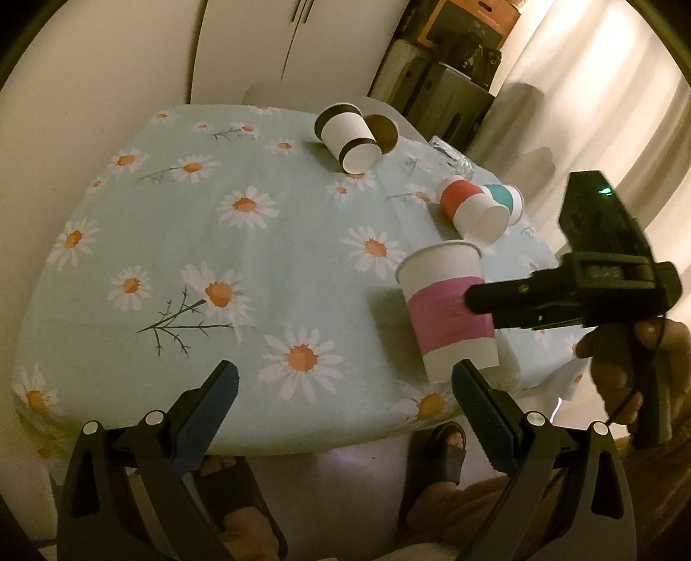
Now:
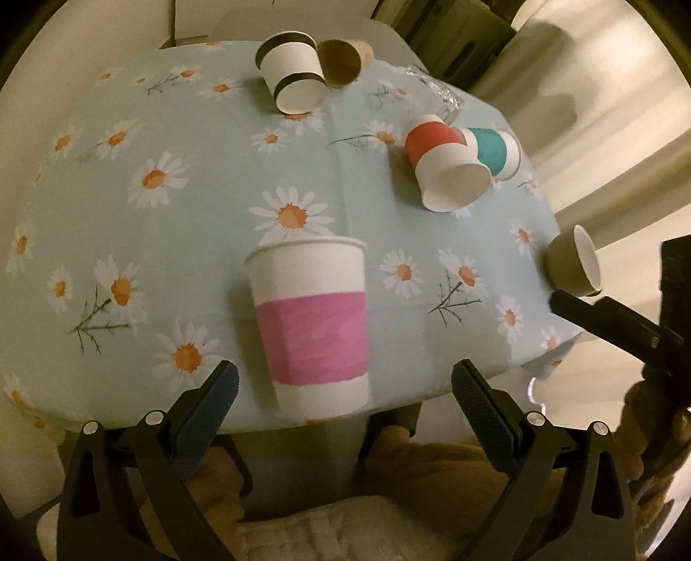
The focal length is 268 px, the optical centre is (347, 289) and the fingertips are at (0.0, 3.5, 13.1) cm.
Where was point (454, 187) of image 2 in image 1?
[484, 227]
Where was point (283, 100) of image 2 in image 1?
[348, 160]
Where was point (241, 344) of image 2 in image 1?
[356, 346]
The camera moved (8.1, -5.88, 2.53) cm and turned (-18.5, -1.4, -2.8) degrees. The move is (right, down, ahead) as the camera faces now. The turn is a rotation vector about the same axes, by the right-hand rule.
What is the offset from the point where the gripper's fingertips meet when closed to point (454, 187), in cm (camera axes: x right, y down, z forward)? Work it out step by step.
Match in image 1: (484, 227)
Lens distortion: too large to triangulate
Depth by eye ≈ 22.4 cm
Right of the camera ≈ 10.1 cm
Down from the camera ≈ -9.6 cm
Offset = (right, down, depth) − fingertips = (10.1, -9.6, 22.4) − (0.0, 3.5, 13.1) = (10.1, -13.1, 9.3) cm
Between the fingers? no
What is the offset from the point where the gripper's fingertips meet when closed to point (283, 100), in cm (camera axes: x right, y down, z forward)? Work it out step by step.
Match in image 1: (348, 160)
Lens distortion: too large to triangulate
Depth by eye ≈ 21.0 cm
Right of the camera ≈ -6.3 cm
Down from the camera ≈ -18.6 cm
Offset = (right, down, depth) − fingertips = (-6.3, -18.6, 21.0) − (0.0, 3.5, 13.1) = (-6.3, -22.1, 7.9) cm
Between the fingers? no
